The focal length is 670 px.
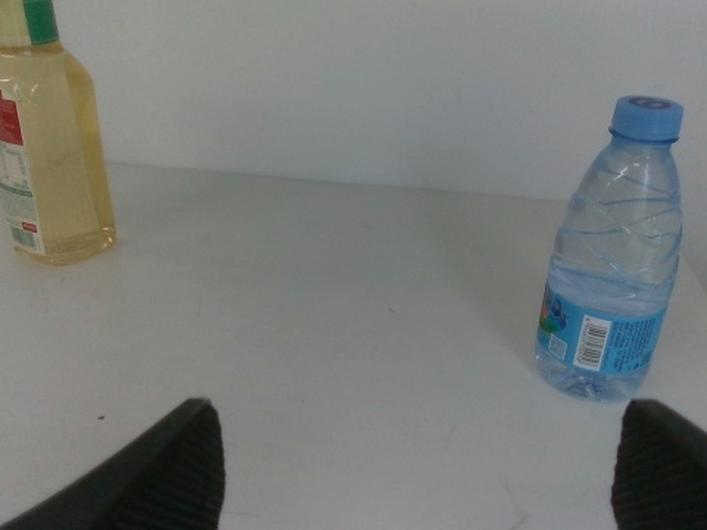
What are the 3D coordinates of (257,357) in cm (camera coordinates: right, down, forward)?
(-5.8, 5.5, 40.4)

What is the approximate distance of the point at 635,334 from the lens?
35.4 centimetres

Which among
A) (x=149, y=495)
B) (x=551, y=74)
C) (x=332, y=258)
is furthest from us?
(x=551, y=74)

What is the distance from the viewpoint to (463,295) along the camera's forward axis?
1.570 ft

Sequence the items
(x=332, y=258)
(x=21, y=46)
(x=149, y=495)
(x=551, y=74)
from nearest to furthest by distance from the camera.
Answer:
(x=149, y=495) < (x=21, y=46) < (x=332, y=258) < (x=551, y=74)

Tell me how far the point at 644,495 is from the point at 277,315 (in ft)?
1.161

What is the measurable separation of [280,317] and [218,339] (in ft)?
0.145

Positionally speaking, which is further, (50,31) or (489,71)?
(489,71)

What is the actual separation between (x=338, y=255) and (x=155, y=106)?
0.838 ft

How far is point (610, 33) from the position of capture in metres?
0.564

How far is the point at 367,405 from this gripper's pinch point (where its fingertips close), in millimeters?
257

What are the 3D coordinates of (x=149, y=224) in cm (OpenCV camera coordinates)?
(-16.5, -3.3, 55.1)

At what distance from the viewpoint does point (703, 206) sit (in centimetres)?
63.5

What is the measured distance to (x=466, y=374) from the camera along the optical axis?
0.398m

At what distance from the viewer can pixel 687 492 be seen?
0.300 feet

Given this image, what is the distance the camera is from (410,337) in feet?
1.405

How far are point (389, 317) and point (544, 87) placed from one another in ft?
0.934

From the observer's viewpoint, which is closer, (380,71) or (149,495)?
(149,495)

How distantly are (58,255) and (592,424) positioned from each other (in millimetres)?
372

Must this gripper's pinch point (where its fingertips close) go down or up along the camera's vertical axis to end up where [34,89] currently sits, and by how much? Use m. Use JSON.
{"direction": "up", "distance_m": 0.140}

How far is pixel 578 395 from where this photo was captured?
0.378 m

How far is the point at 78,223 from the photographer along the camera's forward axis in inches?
18.95

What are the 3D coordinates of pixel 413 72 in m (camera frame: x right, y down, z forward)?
(0.054, -0.173, 0.600)

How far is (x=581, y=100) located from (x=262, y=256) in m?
0.321

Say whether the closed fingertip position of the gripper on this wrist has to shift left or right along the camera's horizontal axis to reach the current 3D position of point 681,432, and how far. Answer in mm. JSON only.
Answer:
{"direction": "right", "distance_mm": 36}

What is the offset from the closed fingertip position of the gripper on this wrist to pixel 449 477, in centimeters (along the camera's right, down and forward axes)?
(3.4, 7.3, 20.7)

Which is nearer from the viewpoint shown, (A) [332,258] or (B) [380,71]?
(A) [332,258]
